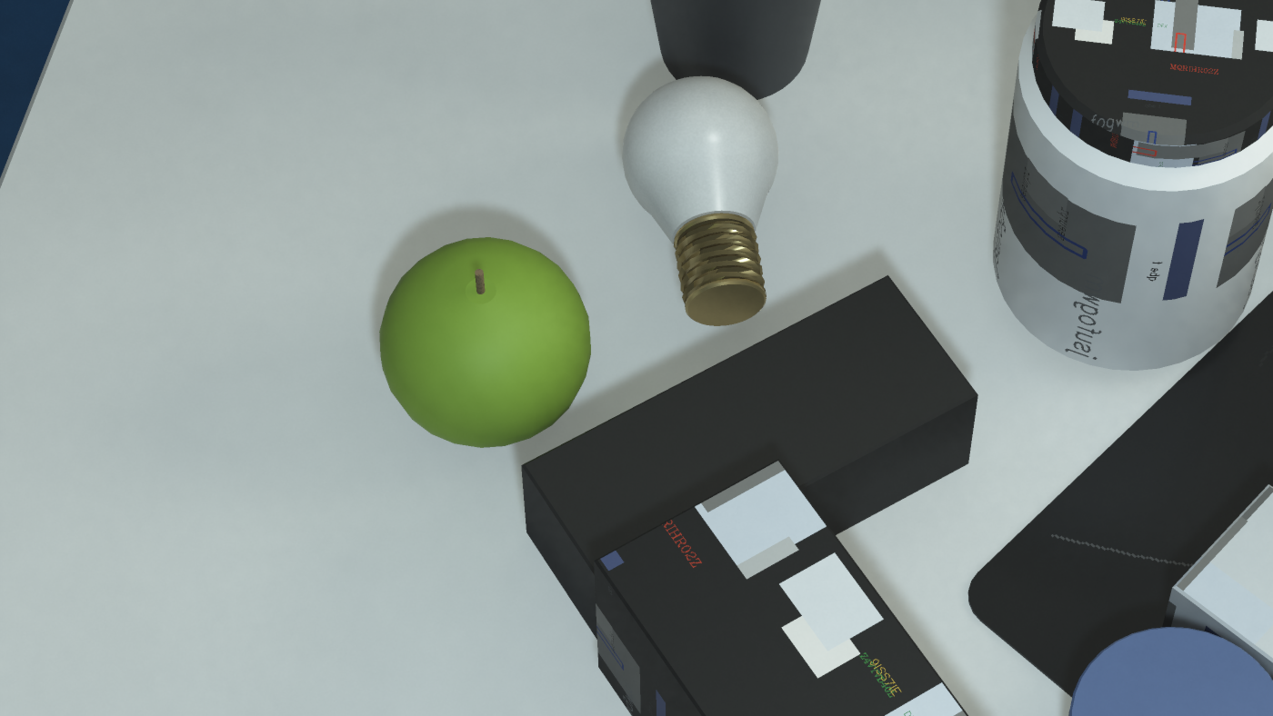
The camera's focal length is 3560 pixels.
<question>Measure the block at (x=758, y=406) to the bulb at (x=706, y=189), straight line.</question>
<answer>They're about 8.0 cm apart.</answer>
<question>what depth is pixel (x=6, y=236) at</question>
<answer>It's about 112.7 cm away.</answer>
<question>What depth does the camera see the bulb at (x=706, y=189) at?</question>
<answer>I'd estimate 108.5 cm.</answer>
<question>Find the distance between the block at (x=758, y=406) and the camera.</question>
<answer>It's about 104.2 cm away.</answer>
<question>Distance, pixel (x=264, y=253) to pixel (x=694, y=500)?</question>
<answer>I'd say 18.1 cm.</answer>
